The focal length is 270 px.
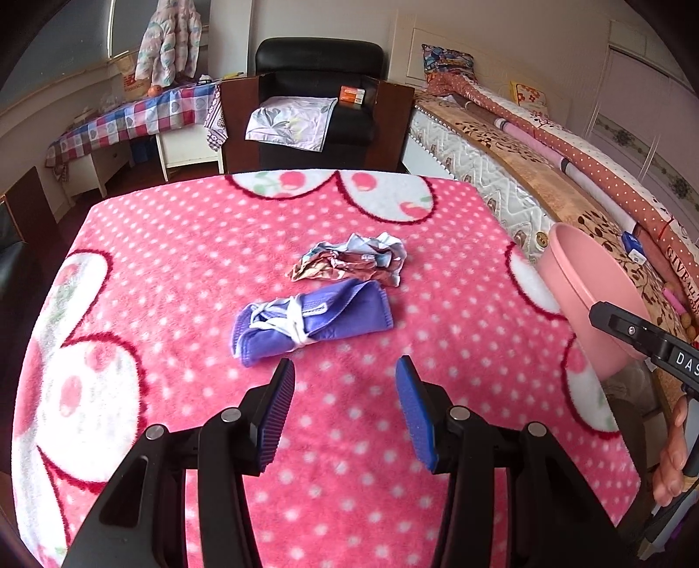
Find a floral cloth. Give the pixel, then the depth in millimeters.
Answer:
[291, 122], 1031 millimeters

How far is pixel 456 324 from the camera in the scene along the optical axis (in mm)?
190

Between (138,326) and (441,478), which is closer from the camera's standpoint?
(441,478)

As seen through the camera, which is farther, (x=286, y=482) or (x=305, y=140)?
(x=305, y=140)

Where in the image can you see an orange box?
[352, 94]

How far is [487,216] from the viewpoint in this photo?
0.289 metres

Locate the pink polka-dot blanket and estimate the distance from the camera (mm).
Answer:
[175,245], 203 mm

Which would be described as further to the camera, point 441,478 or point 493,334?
point 493,334

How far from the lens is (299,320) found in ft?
0.493

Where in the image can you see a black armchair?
(319, 57)

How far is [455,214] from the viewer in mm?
288

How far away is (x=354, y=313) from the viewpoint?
16.6 cm

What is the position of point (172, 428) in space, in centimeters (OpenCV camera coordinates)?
(-9.9, 7.5, 11.6)

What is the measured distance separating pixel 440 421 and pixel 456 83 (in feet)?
5.419

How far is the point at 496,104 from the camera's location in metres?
0.834

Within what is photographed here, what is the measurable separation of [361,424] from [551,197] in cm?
65.1

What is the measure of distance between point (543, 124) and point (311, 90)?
4.077 ft

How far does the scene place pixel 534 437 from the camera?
60mm

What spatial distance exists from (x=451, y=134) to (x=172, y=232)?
39.28 inches

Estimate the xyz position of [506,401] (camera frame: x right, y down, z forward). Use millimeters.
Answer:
(109, 72, 152)

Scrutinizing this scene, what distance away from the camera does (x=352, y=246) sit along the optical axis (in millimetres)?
185
